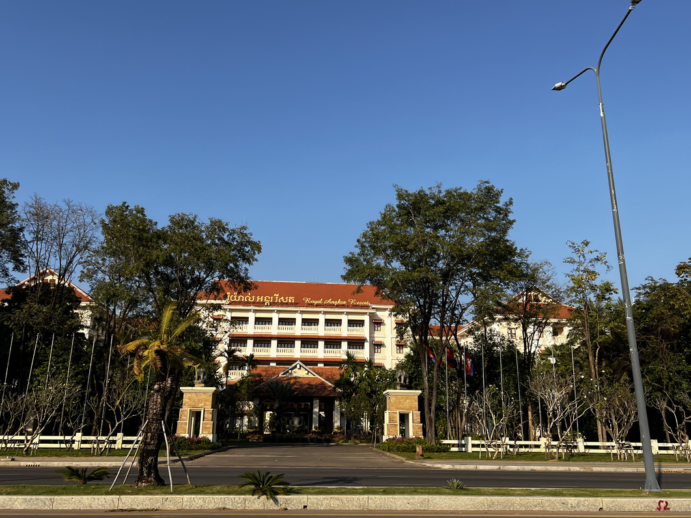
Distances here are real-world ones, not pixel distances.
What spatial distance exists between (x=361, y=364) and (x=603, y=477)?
35.4m

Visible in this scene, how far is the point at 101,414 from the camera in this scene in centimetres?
3648

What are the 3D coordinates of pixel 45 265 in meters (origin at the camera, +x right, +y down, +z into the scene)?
(-20.15, 0.43, 37.57)

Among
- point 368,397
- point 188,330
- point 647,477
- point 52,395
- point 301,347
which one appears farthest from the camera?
point 301,347

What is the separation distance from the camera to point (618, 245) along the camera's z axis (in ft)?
45.4

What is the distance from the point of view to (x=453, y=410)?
4175 cm

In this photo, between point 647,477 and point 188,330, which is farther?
point 188,330

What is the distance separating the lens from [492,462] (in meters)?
24.1

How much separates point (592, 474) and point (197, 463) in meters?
15.9

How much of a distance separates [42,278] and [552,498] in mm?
39056

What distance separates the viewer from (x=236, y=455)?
28.0 meters

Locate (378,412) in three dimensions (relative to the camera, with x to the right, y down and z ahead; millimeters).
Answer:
(2607, 12303, 44156)

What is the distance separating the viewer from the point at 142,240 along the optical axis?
107 ft

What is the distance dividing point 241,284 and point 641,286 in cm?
3002

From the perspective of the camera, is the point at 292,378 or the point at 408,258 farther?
the point at 292,378

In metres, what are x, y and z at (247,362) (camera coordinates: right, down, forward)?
(-9.51, 10.08, 54.18)

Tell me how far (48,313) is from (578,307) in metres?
36.1

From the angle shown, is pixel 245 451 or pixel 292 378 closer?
pixel 245 451

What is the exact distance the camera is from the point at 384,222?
32.4 metres

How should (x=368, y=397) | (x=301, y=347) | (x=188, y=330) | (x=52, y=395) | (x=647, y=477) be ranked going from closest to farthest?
1. (x=647, y=477)
2. (x=52, y=395)
3. (x=188, y=330)
4. (x=368, y=397)
5. (x=301, y=347)

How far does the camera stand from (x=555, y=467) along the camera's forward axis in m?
23.1

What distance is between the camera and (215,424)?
35095mm

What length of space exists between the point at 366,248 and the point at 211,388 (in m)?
12.8
